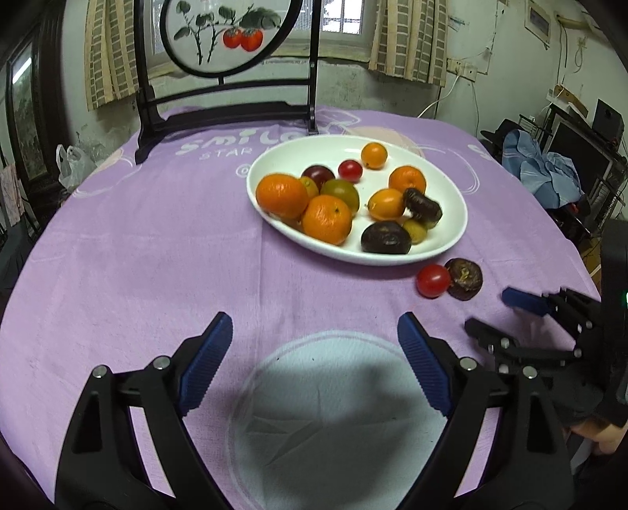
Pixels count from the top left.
**Question:** The cloth at (338, 412) is how far from the camera, in centimeters? No need to be exact.
**Answer:** Approximately 13cm.

**Question:** what is distance of the surface at (114, 336) to the camera
Give it in centimeters. No need to be exact.
**Answer:** The surface at (114, 336) sits about 14cm away.

**Question:** Estimate, in the real 3D scene, the distance from the cloth at (338, 412) to the surface at (357, 356). Give it in centimeters. No need to be exact.
**Answer:** Straight line: 4cm.

**Question:** How far does the surface at (337, 434) sit from the surface at (114, 336), in centimeters? No need to be exact.
**Answer:** That's roughly 19cm.

